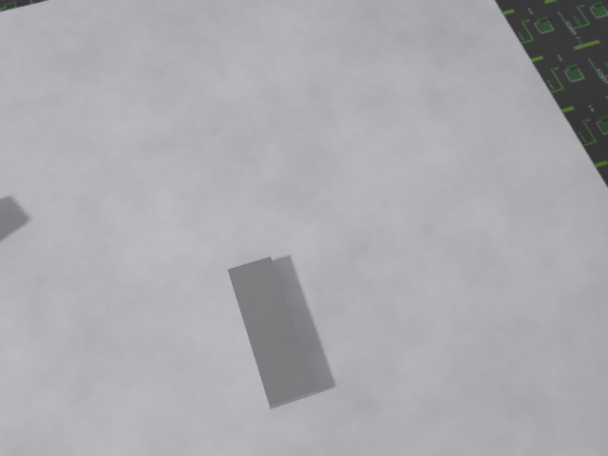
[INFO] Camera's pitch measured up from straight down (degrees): 26
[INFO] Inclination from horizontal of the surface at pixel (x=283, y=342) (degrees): 0
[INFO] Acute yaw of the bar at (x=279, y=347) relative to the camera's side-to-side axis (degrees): 72
